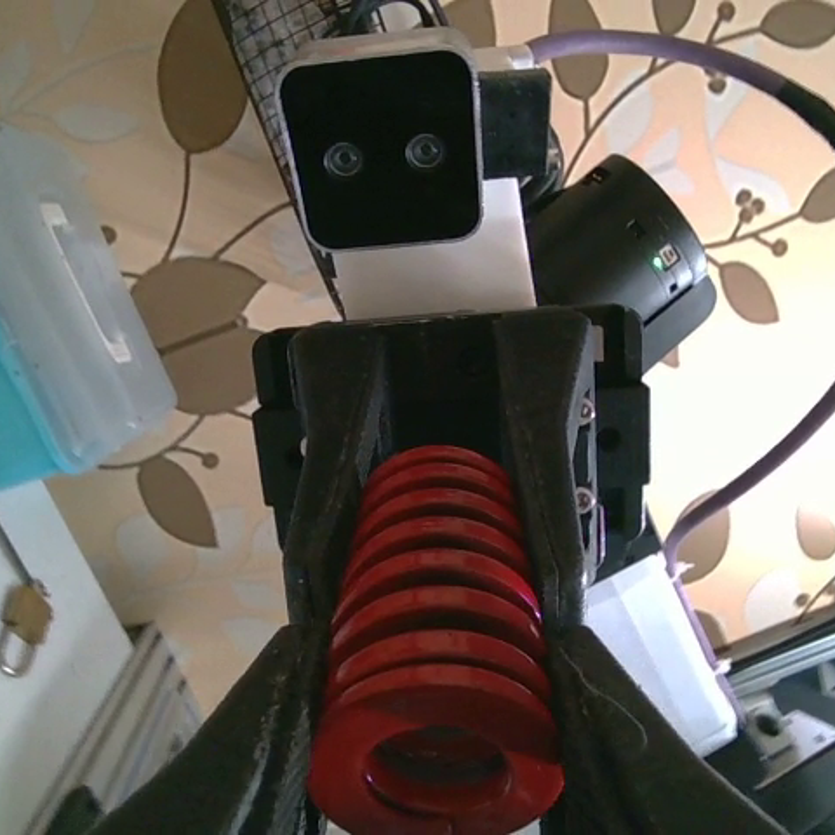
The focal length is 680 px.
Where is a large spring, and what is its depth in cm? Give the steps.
Location: (435, 740)
Endpoints: (333, 641), (543, 641)
Size in the image = 543 - 333 = 210 px
Actual size: about 2.5 cm
Distance from the camera = focal length * actual size / size in the image = 680 * 2.5 / 210 = 8.1 cm
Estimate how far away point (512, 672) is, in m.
0.075
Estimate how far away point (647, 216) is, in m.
0.208
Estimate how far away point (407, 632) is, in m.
0.081
